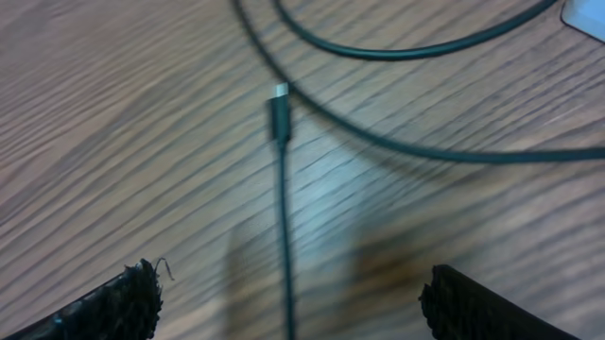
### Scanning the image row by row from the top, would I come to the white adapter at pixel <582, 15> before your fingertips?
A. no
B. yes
B

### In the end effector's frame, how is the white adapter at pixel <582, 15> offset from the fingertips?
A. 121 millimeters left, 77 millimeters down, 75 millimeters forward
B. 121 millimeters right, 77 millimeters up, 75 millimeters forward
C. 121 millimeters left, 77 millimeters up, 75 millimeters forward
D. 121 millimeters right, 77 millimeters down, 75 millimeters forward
B

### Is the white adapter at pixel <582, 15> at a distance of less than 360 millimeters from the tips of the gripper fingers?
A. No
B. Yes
B

